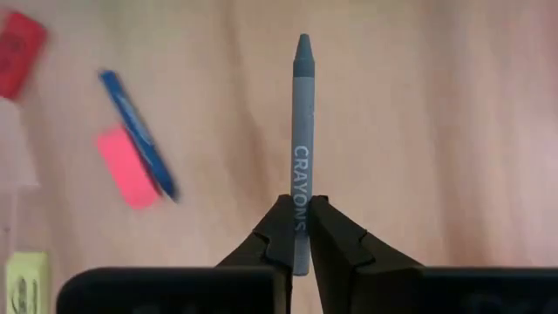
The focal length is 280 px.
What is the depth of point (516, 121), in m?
0.183
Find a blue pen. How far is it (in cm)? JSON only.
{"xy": [139, 133], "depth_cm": 17.1}
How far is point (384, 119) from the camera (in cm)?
17.9
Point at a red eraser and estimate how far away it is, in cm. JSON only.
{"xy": [17, 43], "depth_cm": 16.2}
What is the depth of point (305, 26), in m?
0.173
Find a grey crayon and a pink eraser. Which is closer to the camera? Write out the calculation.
Grey crayon: at (300, 130), depth ≈ 10.5 cm
Pink eraser: at (126, 178), depth ≈ 17.4 cm
Compare the depths: 10.5 < 17.4
Closer: grey crayon
